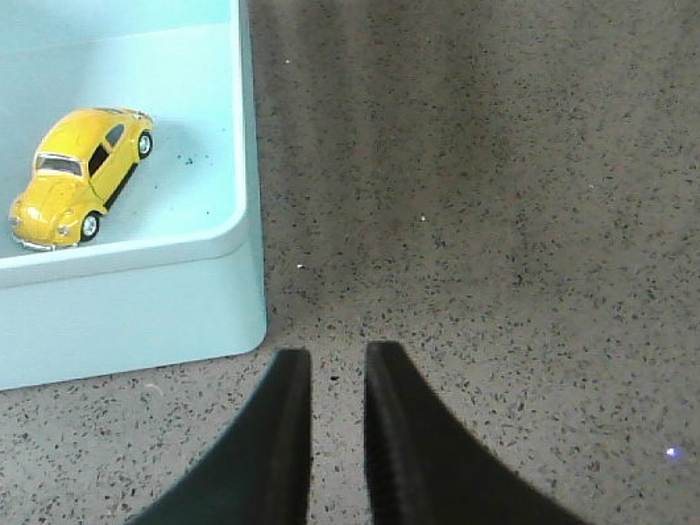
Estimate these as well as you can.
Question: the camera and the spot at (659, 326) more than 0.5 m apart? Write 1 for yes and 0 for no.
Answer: 0

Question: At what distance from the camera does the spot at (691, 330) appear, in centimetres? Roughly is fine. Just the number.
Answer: 31

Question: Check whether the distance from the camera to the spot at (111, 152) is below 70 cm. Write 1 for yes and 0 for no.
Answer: 1

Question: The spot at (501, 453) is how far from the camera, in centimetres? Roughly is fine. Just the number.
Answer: 29

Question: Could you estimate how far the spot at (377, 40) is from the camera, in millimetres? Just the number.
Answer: 478

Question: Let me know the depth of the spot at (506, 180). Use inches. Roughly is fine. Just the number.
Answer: 15

